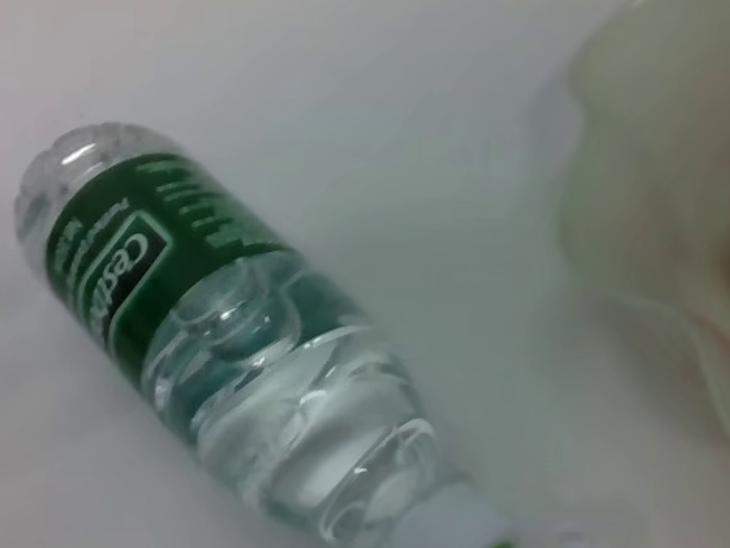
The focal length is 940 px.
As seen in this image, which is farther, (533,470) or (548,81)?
(548,81)

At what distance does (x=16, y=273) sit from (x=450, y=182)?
6.02 inches

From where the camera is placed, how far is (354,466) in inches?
8.56

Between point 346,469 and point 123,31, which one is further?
point 123,31

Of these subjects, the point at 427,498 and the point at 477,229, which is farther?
the point at 477,229

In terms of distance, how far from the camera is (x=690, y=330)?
0.690ft

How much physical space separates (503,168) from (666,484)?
0.418ft

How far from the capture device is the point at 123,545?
26.5 centimetres

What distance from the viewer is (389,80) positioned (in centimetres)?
36.6

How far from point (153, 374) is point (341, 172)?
123mm

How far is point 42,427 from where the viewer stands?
0.293m

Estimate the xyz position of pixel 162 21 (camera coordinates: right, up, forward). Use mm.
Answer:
(-85, 106, 409)

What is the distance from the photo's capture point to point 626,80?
277 mm

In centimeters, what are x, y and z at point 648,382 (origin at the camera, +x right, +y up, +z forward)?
(8.2, -3.1, 26.8)

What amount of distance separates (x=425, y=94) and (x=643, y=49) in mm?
97

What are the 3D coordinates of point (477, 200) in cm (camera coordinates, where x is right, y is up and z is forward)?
(3.8, 2.5, 32.2)

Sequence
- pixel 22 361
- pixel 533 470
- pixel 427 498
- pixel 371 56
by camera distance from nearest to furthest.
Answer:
pixel 427 498, pixel 533 470, pixel 22 361, pixel 371 56

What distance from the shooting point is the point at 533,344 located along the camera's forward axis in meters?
0.283

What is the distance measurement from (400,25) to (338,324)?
188 millimetres

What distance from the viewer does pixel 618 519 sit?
0.805 ft

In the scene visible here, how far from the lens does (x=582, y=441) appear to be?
0.261 metres

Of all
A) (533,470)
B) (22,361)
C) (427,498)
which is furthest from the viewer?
(22,361)

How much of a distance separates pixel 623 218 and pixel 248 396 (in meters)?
0.112
